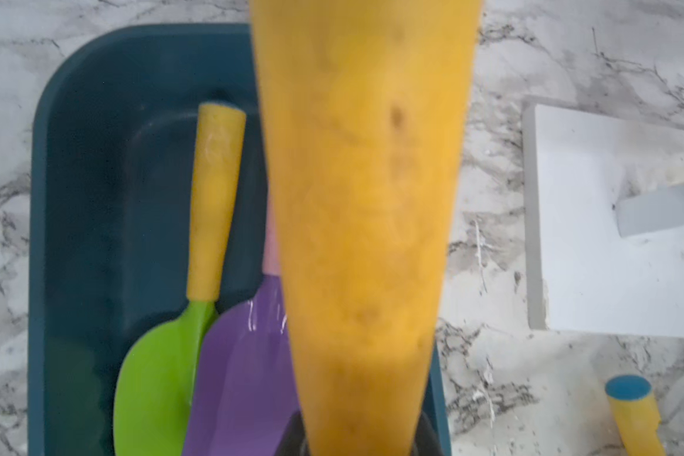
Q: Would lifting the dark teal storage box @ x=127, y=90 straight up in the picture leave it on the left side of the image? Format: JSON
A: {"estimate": "yes"}
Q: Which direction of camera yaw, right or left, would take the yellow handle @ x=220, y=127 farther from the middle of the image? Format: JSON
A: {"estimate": "right"}
